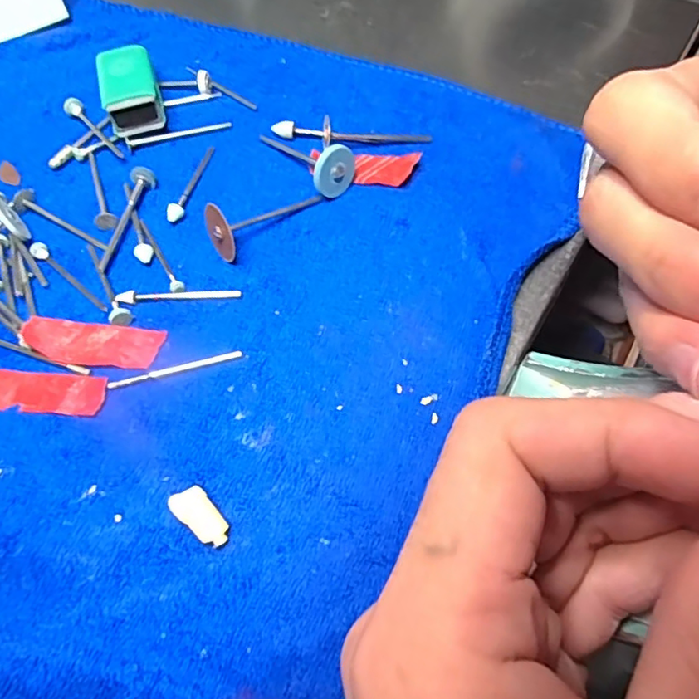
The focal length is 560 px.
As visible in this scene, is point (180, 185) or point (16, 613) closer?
point (16, 613)

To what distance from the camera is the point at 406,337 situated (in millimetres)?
192

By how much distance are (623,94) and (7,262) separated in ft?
0.67

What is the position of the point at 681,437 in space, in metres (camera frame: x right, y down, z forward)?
(0.053, 0.014, 0.089)

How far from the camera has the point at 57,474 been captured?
16.8cm

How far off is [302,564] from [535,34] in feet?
1.56

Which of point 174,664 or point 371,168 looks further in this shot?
point 371,168

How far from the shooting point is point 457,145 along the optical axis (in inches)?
9.36

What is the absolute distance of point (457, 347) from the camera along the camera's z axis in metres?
0.19

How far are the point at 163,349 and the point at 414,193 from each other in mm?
114

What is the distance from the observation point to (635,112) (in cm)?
12.2

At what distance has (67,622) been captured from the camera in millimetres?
148

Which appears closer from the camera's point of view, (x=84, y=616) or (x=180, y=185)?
(x=84, y=616)

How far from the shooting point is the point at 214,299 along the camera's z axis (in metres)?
0.20

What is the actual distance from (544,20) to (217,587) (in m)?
0.49

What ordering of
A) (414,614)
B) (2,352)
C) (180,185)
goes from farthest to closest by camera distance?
(180,185), (2,352), (414,614)

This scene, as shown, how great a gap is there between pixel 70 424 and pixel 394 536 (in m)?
0.11

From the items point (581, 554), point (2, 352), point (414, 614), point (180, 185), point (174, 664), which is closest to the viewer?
point (414, 614)

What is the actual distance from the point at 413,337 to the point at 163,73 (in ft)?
0.58

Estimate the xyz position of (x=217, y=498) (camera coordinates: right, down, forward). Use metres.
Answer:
(-0.039, 0.044, 0.164)

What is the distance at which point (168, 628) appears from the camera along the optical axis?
5.83 inches

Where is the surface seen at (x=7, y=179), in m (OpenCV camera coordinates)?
(-0.137, -0.068, 0.226)

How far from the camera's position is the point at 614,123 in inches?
4.94
